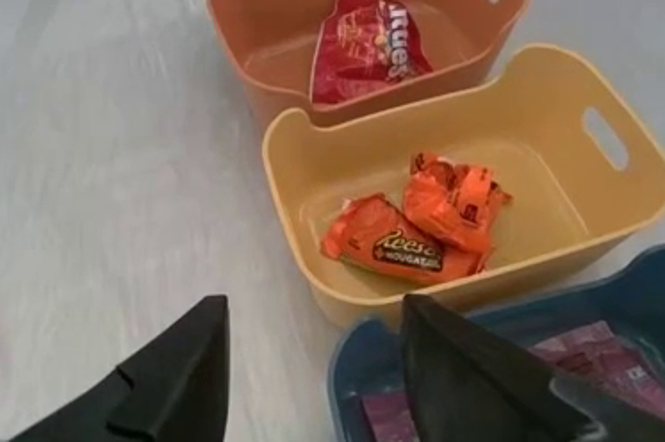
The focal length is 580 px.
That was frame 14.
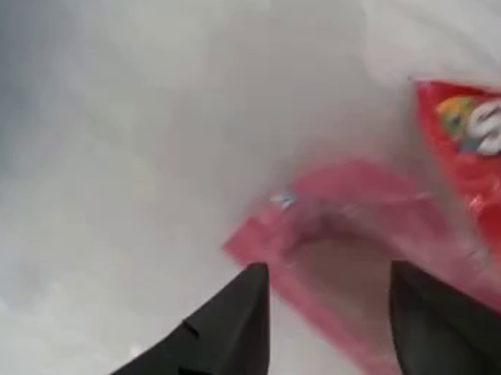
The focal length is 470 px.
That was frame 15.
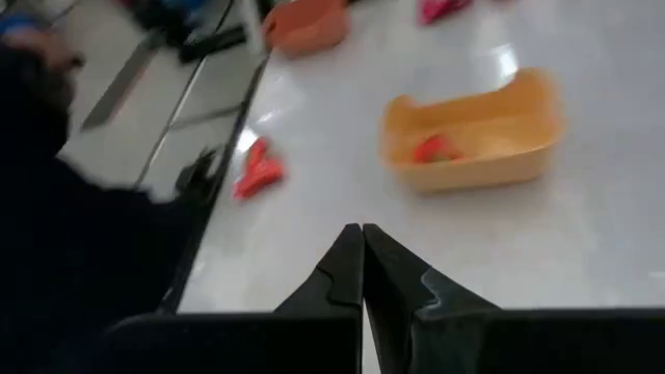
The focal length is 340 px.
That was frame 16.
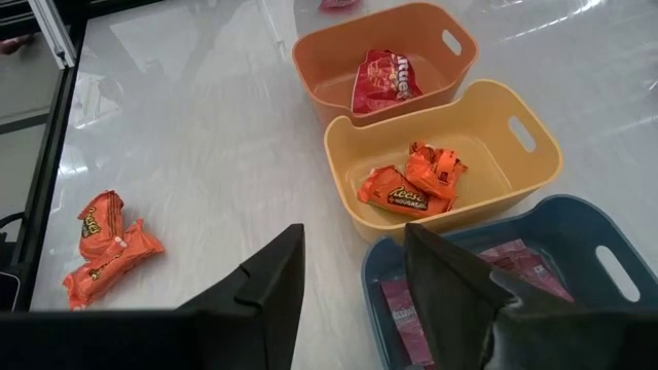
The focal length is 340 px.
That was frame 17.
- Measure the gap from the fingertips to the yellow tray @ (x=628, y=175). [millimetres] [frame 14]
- Roughly 202mm
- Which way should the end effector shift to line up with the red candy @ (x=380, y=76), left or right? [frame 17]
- Right
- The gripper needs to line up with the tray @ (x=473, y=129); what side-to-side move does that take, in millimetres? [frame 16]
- Right: 144mm
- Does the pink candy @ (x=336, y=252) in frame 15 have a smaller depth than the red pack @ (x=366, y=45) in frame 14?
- Yes
